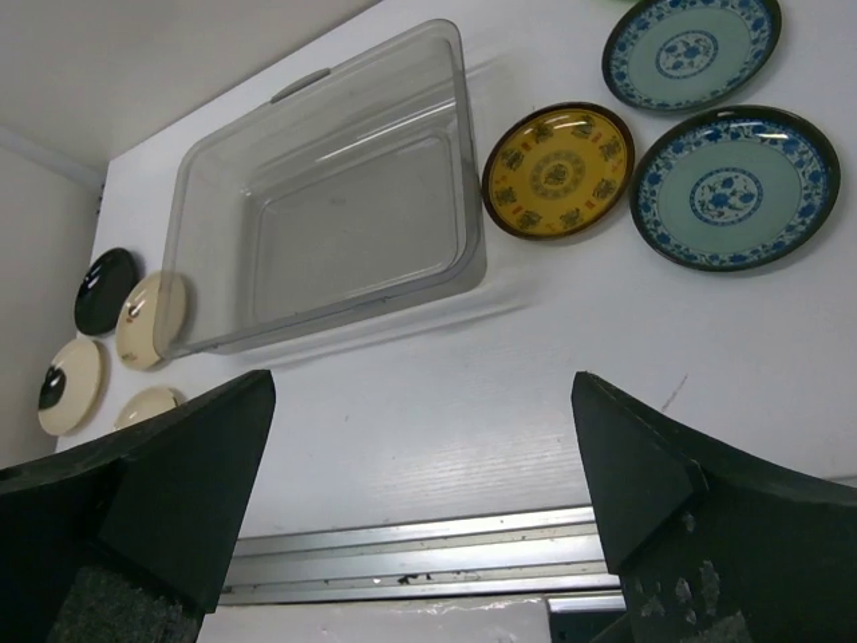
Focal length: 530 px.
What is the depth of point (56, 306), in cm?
91.3
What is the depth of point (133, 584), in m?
0.08
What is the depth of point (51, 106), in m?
0.88
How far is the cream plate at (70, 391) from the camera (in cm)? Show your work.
Physical size ~ 14.9 cm
Edges: (56, 434), (87, 339)
Size in pixels = sqrt((87 - 56)**2 + (434 - 339)**2) = 100 px
Distance = focal length * physical size / size in pixels = 530 * 14.9 / 100 = 79.0 cm
